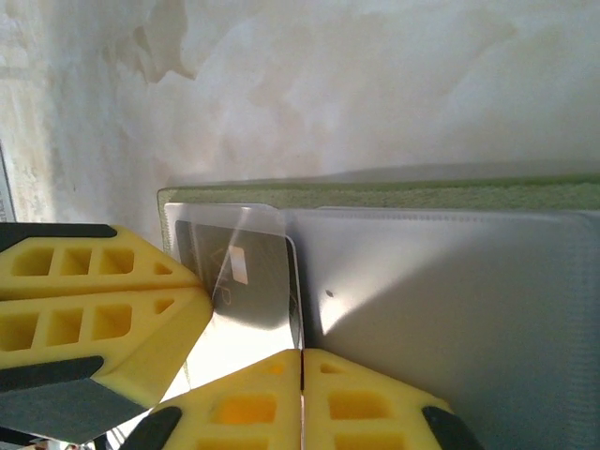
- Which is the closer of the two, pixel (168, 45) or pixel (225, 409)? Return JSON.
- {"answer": "pixel (225, 409)"}
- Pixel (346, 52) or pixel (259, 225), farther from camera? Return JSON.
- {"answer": "pixel (259, 225)"}
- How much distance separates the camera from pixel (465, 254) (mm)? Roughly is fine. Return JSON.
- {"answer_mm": 69}
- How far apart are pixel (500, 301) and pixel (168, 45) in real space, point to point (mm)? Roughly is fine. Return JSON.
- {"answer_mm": 128}
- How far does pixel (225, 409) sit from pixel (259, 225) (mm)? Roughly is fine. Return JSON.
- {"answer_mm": 51}
